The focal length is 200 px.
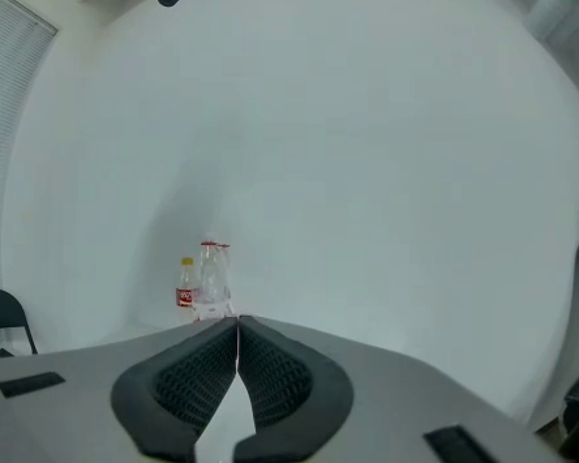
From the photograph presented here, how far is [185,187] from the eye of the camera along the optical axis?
0.48 meters

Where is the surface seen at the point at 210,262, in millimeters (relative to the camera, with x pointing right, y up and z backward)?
(-195, -81, -464)

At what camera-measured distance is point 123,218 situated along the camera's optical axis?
48.7 centimetres

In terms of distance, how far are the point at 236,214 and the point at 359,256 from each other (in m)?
0.31

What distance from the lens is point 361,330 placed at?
0.46 meters

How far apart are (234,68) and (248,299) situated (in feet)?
2.25

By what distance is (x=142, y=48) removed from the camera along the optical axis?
1.709 ft

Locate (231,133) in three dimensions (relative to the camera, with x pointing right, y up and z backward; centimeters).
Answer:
(-14.9, 26.8, -48.0)

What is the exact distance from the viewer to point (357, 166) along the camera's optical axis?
18.28 inches

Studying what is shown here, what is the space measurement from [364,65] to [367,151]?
0.28 m

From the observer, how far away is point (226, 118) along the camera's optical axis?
19.00 inches

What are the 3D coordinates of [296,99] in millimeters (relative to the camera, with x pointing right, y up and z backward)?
(33, 352, -475)

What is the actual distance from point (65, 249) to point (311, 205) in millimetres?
976

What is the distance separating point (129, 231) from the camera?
0.49m

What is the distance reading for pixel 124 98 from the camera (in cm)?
50.9

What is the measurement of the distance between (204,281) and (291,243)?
0.24 m

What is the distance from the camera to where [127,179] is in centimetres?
49.1

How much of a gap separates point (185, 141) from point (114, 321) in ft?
2.18
